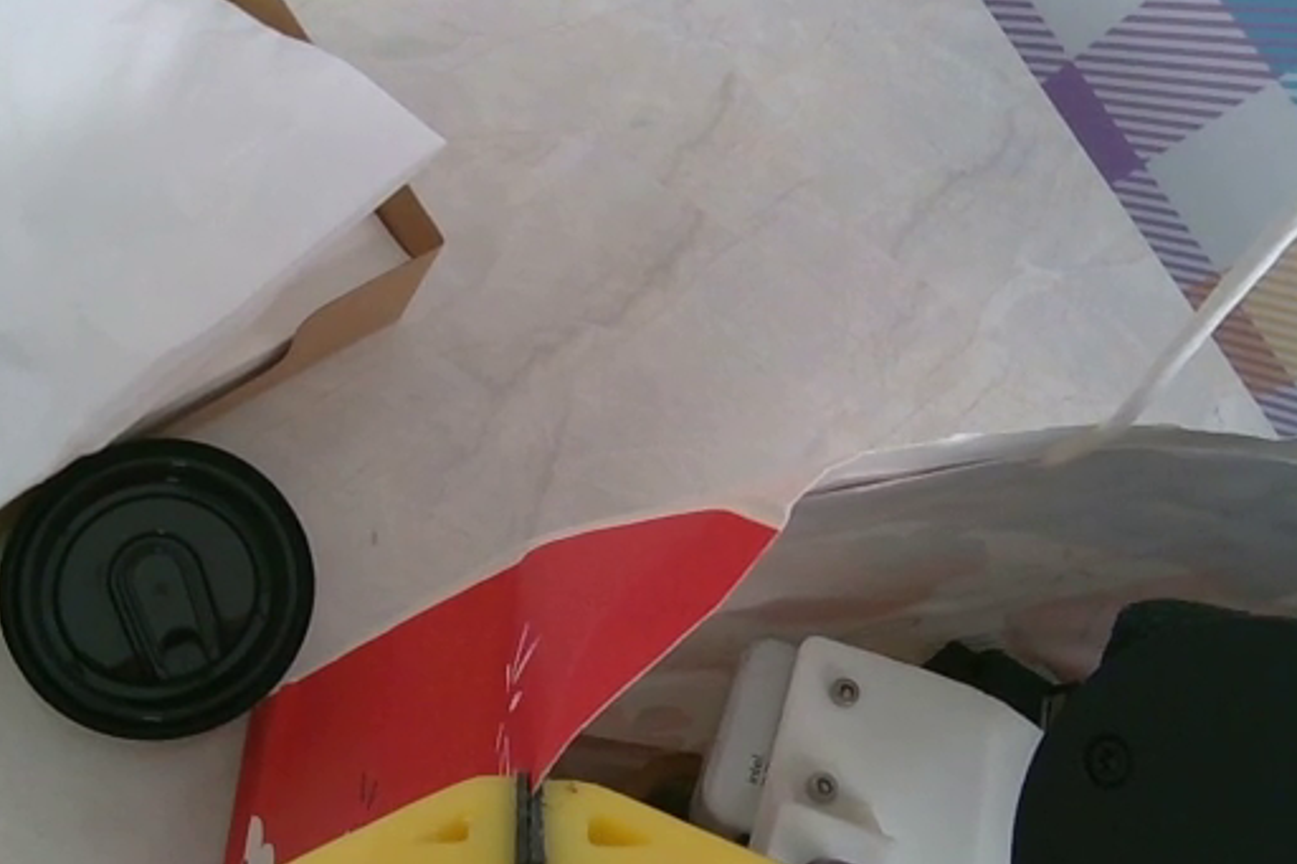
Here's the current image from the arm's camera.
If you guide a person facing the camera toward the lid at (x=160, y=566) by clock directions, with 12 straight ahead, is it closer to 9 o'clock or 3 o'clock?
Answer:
3 o'clock
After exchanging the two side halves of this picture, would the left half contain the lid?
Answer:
no
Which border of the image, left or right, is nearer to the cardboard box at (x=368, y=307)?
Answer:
left
